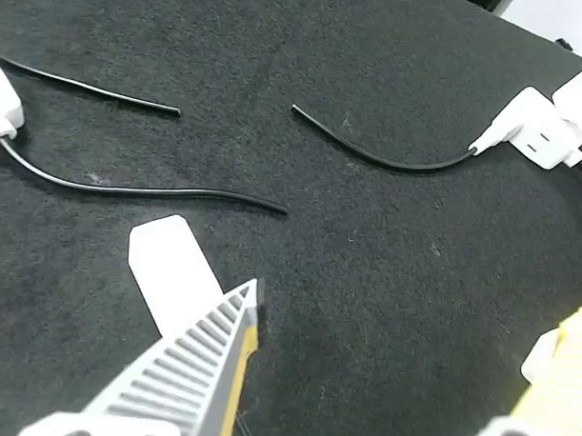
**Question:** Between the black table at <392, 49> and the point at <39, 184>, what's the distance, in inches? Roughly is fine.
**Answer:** The real-world distance between the black table at <392, 49> and the point at <39, 184> is approximately 9 in.

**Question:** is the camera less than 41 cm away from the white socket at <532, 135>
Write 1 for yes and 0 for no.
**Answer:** 1

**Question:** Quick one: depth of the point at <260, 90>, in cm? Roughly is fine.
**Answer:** The point at <260, 90> has a depth from the camera of 25 cm.

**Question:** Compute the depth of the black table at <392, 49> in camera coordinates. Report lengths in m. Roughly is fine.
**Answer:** Measured from the camera, the black table at <392, 49> is 0.30 m away.

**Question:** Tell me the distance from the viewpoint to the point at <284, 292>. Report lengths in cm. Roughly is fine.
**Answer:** In camera coordinates, the point at <284, 292> has a depth of 19 cm.

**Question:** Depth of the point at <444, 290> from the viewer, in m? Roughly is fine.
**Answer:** Seen from the camera, the point at <444, 290> lies at a depth of 0.22 m.

